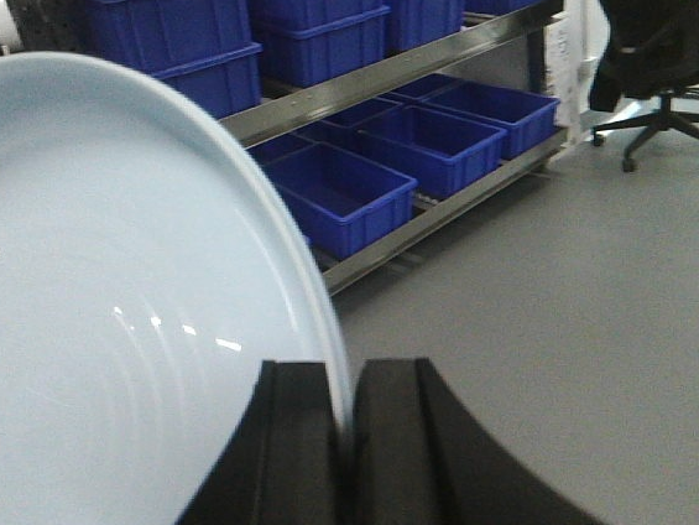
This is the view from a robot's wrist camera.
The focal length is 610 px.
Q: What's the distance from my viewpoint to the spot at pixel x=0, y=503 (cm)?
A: 18 cm
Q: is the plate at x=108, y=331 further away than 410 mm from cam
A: No
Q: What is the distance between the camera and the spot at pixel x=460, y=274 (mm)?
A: 2165 mm
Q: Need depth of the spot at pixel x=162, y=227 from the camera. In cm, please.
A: 18 cm
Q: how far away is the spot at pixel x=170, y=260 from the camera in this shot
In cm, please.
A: 17 cm
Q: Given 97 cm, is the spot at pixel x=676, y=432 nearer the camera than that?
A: No
